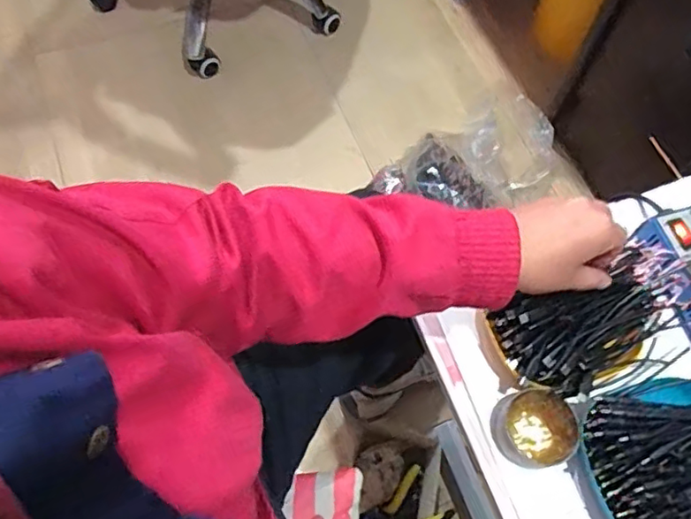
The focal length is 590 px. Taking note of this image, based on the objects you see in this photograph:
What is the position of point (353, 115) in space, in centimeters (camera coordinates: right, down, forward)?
(1.7, -33.1, 137.5)

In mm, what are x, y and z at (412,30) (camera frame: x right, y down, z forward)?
(147, -501, 1319)

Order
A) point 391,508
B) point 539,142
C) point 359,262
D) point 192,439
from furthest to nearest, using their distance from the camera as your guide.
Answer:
point 539,142 > point 391,508 > point 359,262 > point 192,439

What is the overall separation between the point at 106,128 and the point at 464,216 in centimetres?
105.0

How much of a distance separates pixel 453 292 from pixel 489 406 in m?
0.151

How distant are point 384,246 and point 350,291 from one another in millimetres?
40

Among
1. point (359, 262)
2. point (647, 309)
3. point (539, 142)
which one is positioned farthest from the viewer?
point (539, 142)

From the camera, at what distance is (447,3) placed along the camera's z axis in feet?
4.444

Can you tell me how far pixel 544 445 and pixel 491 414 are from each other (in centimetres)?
5.0

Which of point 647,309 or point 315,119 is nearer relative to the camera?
point 647,309

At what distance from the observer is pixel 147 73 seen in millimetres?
1280

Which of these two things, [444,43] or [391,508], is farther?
[444,43]

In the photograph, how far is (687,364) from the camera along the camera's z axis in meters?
0.547

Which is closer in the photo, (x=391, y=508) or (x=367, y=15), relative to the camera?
(x=391, y=508)

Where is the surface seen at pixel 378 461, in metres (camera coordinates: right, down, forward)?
(0.051, 0.313, 0.899)

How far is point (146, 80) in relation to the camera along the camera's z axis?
1290 millimetres

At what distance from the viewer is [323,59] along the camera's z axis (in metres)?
1.338

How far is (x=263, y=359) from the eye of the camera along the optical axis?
58.4cm

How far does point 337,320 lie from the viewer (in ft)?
1.390

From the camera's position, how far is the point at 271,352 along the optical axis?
1.915ft

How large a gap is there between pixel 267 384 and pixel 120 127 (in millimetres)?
873

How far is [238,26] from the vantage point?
1362mm
